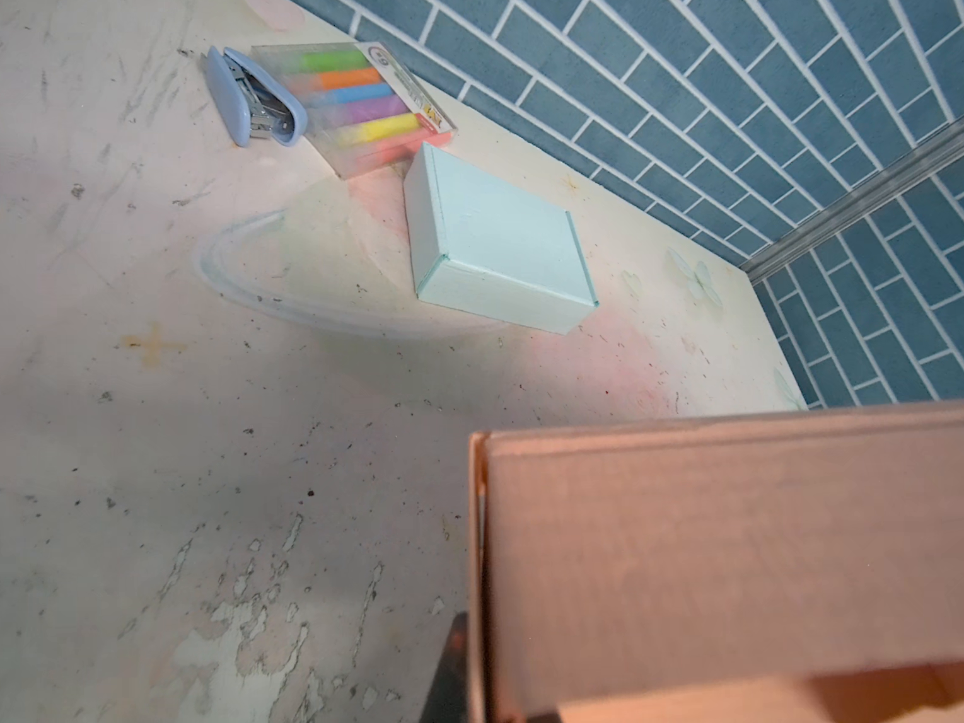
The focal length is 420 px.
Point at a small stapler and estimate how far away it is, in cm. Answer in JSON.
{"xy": [258, 106], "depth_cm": 27.2}
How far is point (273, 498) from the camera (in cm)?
20.5
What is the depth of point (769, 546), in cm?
7.1
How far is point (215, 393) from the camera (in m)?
0.21
